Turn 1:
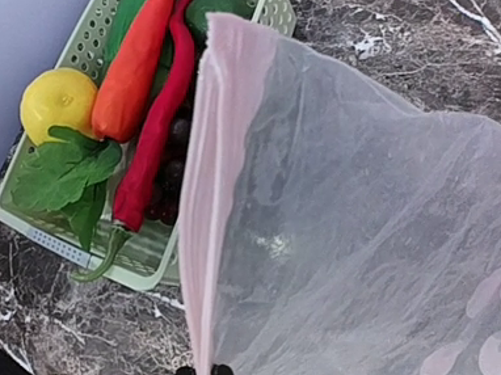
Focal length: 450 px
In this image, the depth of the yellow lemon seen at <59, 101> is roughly 344 millimetres.
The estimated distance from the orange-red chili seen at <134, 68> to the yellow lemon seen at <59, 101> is 69 millimetres.
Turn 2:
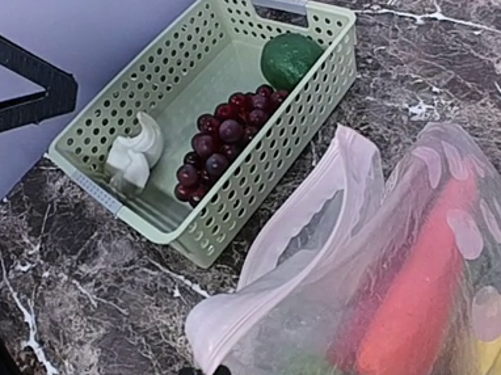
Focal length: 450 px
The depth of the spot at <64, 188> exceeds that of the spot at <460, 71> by 75 millimetres.
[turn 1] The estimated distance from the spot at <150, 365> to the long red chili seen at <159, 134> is 195 millimetres.
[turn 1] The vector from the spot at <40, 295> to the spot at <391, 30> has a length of 433 millimetres.
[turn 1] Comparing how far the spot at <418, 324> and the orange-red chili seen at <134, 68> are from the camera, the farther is the orange-red chili seen at <134, 68>.
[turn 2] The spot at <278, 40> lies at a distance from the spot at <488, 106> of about 232 millimetres.
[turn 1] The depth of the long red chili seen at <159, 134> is 330 millimetres.
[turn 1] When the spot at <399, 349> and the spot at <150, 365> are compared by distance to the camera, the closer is the spot at <399, 349>.
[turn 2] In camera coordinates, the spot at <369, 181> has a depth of 155 millimetres.
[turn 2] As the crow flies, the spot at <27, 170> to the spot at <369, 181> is 598 millimetres.
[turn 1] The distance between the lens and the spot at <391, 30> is 378 millimetres.
